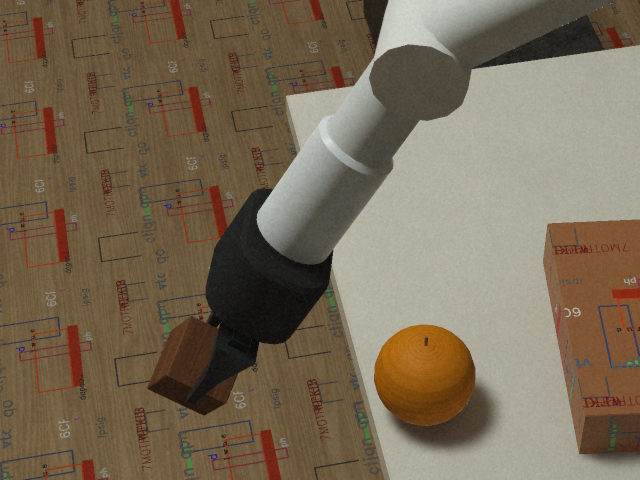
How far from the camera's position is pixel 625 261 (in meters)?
1.346

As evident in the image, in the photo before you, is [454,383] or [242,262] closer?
[242,262]

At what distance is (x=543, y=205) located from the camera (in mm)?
1465

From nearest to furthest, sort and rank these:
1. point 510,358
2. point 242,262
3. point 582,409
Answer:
point 242,262
point 582,409
point 510,358

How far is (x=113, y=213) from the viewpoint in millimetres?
2597

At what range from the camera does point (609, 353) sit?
1.277 m

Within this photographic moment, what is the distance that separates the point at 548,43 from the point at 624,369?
955 millimetres

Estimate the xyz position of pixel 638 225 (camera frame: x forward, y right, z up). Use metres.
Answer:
(1.375, 0.276, 0.013)

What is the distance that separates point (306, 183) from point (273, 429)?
143.5cm

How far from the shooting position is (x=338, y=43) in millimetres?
2885

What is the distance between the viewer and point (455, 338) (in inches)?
50.02

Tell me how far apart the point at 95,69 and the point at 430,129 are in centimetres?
141.9

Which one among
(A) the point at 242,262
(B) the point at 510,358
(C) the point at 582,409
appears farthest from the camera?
(B) the point at 510,358

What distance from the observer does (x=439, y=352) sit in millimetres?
1251

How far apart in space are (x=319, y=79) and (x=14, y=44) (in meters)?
0.570

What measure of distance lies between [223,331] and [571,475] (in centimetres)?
43.6

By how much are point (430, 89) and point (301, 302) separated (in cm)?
15.4

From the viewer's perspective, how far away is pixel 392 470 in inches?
49.77

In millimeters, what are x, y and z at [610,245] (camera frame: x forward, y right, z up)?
(1359, 249, -5)

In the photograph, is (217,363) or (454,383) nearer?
(217,363)

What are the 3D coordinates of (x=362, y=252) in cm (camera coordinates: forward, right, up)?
(142.9, 3.8, -1.1)

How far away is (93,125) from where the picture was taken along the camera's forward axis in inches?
108.09
